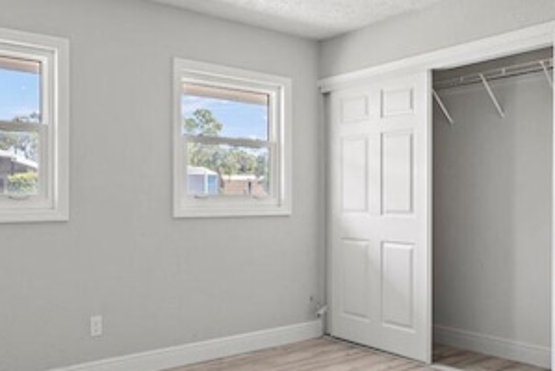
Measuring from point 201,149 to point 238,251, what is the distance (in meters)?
0.85

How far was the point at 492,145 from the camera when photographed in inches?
181

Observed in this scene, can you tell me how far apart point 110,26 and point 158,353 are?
227cm

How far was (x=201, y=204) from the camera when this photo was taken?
14.1 feet

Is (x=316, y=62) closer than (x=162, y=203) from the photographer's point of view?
No

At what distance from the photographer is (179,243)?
13.5ft

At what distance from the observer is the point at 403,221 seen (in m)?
4.39

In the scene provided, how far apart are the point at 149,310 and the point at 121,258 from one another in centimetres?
43

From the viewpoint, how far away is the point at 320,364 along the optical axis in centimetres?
417

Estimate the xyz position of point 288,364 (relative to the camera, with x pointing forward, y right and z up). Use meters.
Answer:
(4.16, 0.08, -1.32)

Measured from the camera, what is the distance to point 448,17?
4062 mm

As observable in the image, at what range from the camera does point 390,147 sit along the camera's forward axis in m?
4.49

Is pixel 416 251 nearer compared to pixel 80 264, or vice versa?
pixel 80 264

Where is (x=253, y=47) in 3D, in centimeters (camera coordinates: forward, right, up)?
(462, -20, 111)

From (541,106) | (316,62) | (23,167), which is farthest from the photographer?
(316,62)

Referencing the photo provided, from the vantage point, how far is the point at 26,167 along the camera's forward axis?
3.53 m

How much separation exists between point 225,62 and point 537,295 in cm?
295

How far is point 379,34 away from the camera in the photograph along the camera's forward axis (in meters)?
4.57

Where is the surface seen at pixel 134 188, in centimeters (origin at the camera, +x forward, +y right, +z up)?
(390, -99, -2)

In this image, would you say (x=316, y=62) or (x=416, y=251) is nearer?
(x=416, y=251)

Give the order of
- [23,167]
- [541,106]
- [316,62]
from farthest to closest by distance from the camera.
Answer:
[316,62] → [541,106] → [23,167]

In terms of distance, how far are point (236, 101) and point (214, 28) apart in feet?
1.94

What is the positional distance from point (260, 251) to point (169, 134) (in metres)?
1.21
